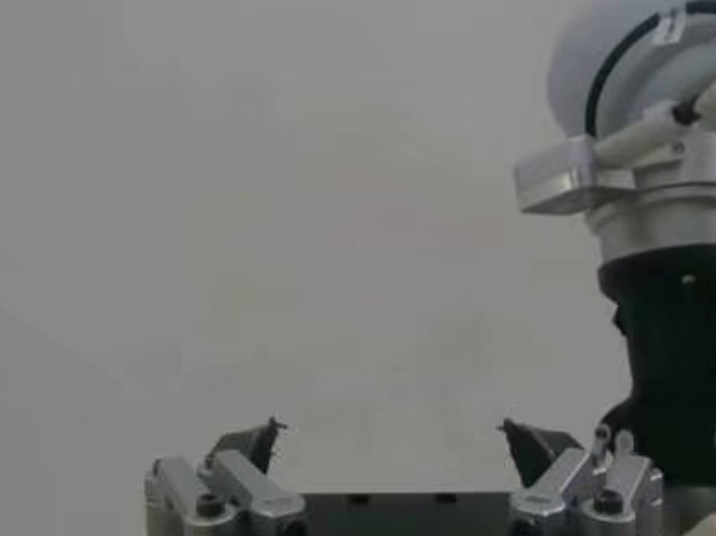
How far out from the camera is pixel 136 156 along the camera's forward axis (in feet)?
1.712

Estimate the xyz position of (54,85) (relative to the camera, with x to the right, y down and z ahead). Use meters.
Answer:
(-0.257, -0.154, 0.517)

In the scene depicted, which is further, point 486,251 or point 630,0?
point 486,251

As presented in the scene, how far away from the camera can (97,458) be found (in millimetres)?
500

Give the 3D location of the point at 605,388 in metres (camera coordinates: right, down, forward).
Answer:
(0.238, 0.116, 0.573)

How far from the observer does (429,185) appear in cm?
55.3

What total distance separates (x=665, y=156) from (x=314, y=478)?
0.384 m

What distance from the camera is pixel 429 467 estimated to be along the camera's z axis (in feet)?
1.760

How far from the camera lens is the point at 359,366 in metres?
0.534

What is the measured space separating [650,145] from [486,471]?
1.229 ft

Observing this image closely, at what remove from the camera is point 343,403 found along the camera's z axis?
0.530 meters

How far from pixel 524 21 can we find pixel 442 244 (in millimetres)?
225

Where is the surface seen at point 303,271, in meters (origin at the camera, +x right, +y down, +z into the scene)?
(-0.048, 0.004, 0.534)

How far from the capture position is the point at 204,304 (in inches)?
20.52

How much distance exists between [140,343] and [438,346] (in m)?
0.261

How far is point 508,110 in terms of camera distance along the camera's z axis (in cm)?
56.8

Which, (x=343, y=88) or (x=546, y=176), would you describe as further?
(x=343, y=88)

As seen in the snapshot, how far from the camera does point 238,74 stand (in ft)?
1.763

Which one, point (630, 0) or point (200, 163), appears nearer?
point (630, 0)

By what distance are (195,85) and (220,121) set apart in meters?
0.038

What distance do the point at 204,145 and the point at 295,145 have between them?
3.11 inches
